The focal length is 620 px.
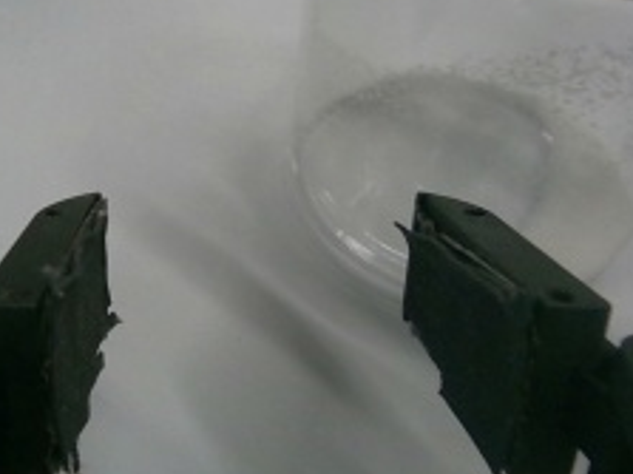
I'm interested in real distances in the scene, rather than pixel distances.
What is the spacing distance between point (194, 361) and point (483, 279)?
68mm

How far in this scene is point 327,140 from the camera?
0.551 ft

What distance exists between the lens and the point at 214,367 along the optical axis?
0.419 ft

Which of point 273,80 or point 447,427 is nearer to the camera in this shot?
point 447,427

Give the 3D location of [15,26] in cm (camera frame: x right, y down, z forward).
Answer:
(-9.9, -6.9, 18.6)

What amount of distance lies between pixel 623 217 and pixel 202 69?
0.117m

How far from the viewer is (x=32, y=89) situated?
0.170 meters

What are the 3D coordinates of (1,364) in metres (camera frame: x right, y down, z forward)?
(-0.035, 0.014, 0.064)

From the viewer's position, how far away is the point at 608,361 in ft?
0.245

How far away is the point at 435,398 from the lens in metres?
0.130

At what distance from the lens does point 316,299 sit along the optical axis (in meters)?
0.140

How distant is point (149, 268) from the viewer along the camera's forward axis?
0.140 meters

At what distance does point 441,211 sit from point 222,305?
0.197 ft

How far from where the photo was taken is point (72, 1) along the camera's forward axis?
0.646 ft

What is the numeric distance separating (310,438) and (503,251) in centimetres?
5.8

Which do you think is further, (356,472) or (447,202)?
(356,472)
